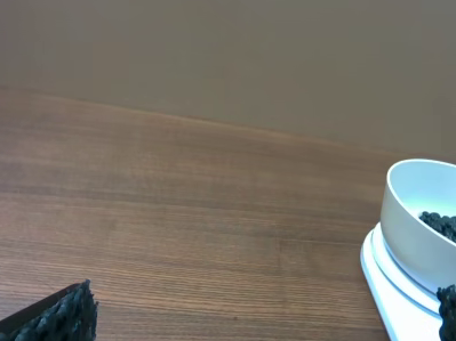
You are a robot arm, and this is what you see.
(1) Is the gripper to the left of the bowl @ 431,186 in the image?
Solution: Yes
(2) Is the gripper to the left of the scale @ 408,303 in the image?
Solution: Yes
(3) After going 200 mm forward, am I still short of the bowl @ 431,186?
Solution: Yes
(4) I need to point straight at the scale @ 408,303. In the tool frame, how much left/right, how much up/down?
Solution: 112 mm right, 164 mm down
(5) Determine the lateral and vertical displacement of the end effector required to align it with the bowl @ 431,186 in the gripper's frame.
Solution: 166 mm right, 113 mm down
